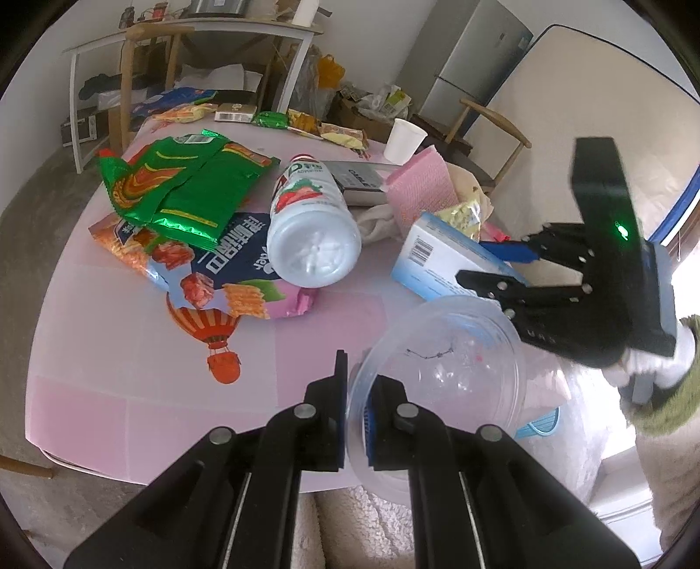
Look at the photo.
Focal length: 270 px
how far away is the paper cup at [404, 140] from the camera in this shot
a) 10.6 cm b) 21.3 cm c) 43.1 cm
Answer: c
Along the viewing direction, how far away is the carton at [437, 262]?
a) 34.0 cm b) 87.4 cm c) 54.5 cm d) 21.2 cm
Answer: d
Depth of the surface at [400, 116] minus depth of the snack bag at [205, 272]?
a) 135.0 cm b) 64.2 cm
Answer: a
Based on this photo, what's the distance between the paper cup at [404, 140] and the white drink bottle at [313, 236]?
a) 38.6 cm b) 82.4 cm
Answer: a
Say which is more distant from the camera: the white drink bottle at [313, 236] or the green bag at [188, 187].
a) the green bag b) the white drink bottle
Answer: a
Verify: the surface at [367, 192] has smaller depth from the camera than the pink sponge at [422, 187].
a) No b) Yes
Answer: a
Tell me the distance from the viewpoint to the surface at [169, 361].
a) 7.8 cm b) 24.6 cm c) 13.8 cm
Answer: c
